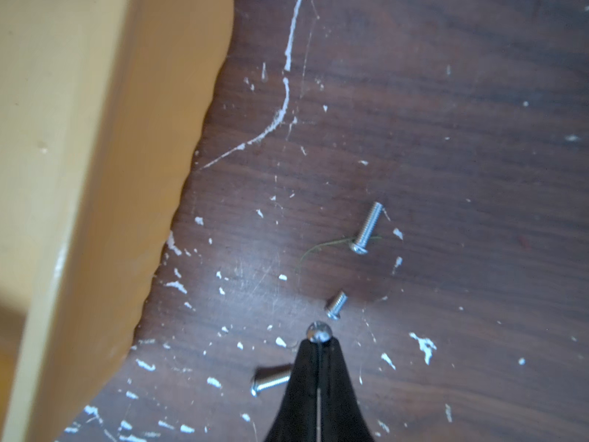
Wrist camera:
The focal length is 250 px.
Q1. At what distance from the camera does pixel [239, 114] appear in m?
A1. Pixel [239, 114] sits about 0.113 m away.

Q2. Find the depth of pixel [343, 247]. [m]
A2. I'd estimate 0.119 m.

Q3. the camera and pixel [216, 77] more than 0.2 m apart? Answer yes or no.
A3. No

Q4. If I'm looking through this camera, how far away is pixel [278, 276] in m?
A4. The camera is 0.127 m from pixel [278, 276].

Q5. I'd like to know the distance between pixel [343, 247] and pixel [278, 276]. [m]
A5. Around 0.036 m, point to point.

Q6. how far apart pixel [410, 29] and pixel [239, 114]
[m]
A6. That's roughly 0.079 m.

Q7. In this picture, how far from the camera is pixel [488, 81] in m?
A7. The camera is 0.096 m from pixel [488, 81].

